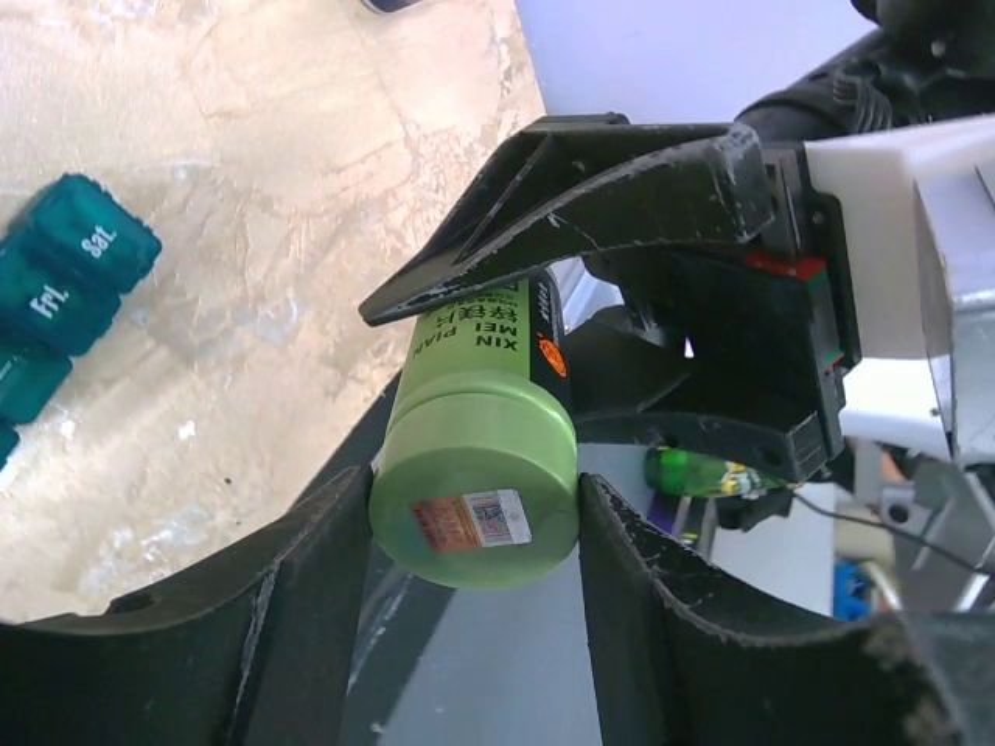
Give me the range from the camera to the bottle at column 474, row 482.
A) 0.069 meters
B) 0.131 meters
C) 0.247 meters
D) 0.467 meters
B
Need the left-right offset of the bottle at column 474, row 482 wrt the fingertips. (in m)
0.001 meters to the right
